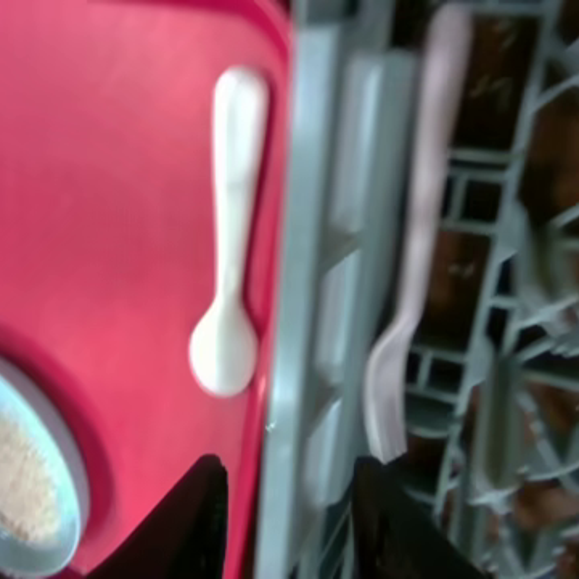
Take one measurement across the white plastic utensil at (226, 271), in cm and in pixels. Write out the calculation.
True size ≈ 15.6 cm
Edge pixels: (221, 396), (236, 68)
Size in the image = √((236 - 221)² + (396 - 68)²) = 328 px
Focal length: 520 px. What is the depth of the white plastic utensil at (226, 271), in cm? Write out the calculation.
Depth = focal length · true size / size in the image = 520 · 15.6 / 328 = 24.7 cm
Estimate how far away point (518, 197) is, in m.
0.184
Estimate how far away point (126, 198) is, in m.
0.262
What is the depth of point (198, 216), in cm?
24.8
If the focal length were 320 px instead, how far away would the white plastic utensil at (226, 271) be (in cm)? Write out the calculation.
Depth = focal length · true size / size in the image = 320 · 15.6 / 328 = 15.2 cm
